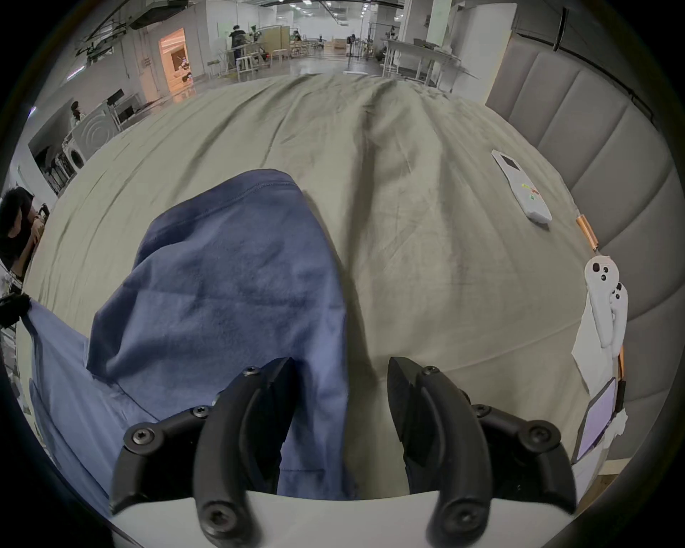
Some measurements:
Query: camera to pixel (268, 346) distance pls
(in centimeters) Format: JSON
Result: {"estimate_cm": 11.3}
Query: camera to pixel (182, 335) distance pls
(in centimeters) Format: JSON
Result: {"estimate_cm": 10.3}
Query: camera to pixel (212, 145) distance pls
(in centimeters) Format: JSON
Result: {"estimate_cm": 18.7}
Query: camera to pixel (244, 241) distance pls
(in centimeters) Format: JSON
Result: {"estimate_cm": 13.6}
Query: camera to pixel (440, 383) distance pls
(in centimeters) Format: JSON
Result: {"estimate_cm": 7.4}
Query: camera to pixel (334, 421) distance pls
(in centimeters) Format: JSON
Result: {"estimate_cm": 8.8}
